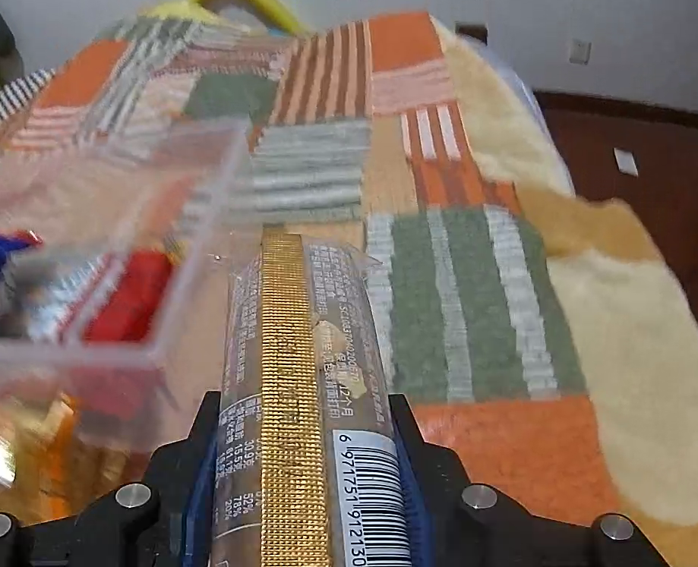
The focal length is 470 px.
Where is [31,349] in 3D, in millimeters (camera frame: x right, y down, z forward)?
(-106, 22, 131)

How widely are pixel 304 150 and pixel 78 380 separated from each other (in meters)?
0.382

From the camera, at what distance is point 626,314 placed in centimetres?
22.3

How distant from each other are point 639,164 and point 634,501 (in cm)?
161.8

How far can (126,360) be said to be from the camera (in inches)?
5.04

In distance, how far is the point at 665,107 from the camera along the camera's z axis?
1.599 m

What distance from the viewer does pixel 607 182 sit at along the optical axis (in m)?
1.291

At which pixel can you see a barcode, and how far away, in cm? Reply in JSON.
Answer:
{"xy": [373, 510], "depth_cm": 8.0}

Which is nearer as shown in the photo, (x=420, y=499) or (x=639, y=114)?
(x=420, y=499)

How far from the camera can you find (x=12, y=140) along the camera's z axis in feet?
1.826

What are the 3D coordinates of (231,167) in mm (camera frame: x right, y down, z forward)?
(-53, -53, 206)

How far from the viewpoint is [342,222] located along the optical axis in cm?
27.9

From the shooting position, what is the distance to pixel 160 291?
0.694ft

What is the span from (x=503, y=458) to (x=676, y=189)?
1.607 meters

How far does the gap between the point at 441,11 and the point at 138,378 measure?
5.323 feet

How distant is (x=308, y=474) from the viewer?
8.1 cm

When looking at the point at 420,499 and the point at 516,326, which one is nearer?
the point at 420,499

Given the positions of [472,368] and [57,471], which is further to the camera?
[472,368]
